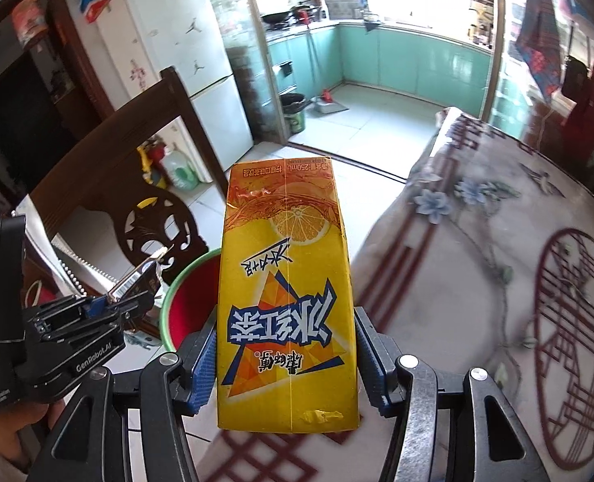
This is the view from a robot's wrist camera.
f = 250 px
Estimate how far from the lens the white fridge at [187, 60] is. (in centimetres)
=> 103.0 centimetres.
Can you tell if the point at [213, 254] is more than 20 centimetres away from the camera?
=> Yes.
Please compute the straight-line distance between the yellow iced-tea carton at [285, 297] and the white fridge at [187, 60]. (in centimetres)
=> 150.4 centimetres.
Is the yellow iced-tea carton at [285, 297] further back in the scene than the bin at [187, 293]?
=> No.
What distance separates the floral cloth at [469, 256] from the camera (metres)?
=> 0.272 metres.
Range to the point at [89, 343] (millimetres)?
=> 105 millimetres.
